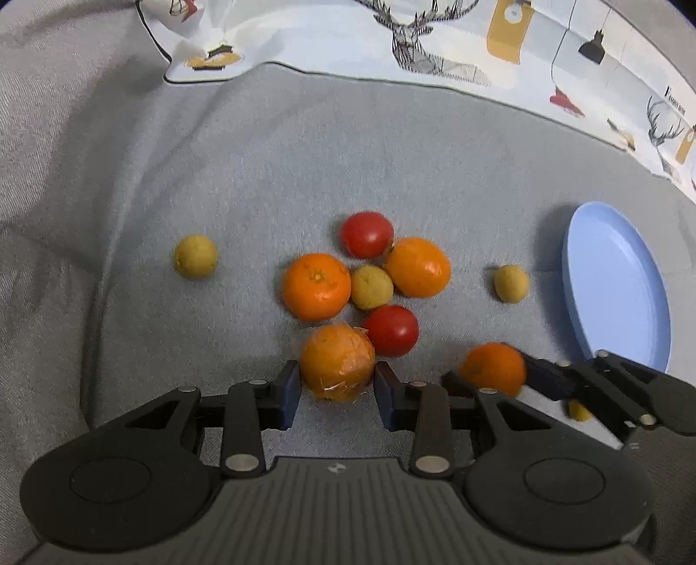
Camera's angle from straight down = 21°
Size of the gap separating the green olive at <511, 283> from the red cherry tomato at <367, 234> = 83 mm
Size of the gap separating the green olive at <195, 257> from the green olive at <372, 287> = 80 mm
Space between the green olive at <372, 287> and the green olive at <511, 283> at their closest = 84 mm
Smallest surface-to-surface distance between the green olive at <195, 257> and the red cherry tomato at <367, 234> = 75 mm
